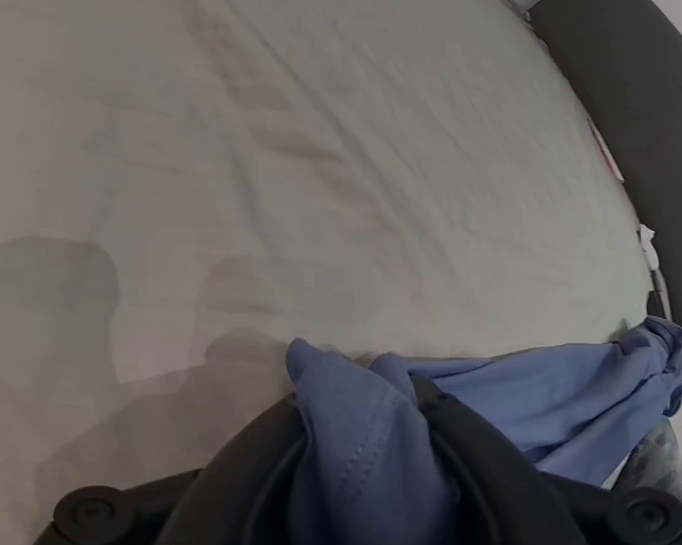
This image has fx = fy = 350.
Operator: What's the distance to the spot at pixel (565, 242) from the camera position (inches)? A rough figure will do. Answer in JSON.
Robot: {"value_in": 12}
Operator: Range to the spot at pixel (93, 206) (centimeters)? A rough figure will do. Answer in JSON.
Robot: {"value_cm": 9}
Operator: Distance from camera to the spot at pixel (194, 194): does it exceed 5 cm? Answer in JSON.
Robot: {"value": true}
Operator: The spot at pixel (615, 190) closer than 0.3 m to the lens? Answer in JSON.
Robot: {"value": false}
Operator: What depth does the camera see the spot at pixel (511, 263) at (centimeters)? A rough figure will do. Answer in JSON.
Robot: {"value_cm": 22}
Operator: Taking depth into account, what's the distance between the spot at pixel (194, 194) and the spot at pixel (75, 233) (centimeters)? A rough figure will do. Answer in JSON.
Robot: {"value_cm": 4}
